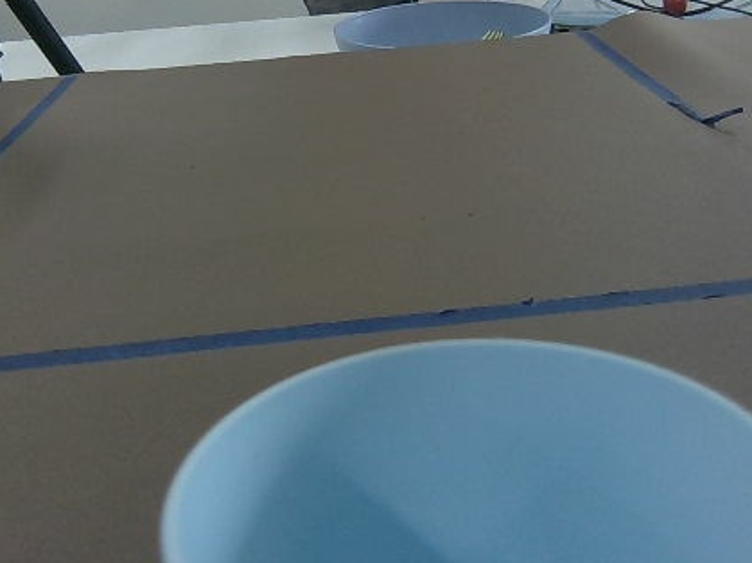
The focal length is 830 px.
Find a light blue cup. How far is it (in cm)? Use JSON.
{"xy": [442, 22], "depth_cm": 83.8}
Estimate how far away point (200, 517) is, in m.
0.150
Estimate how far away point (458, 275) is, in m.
0.324
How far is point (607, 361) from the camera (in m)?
0.170
